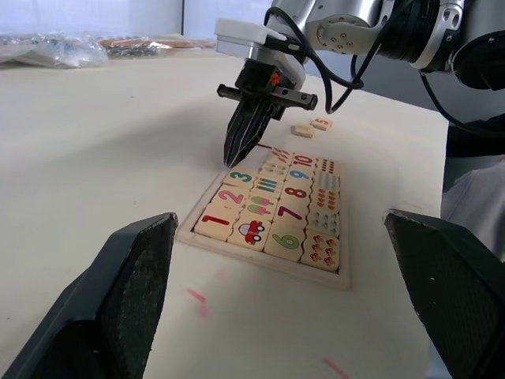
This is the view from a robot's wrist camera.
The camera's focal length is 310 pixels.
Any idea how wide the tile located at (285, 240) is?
about 1.1in
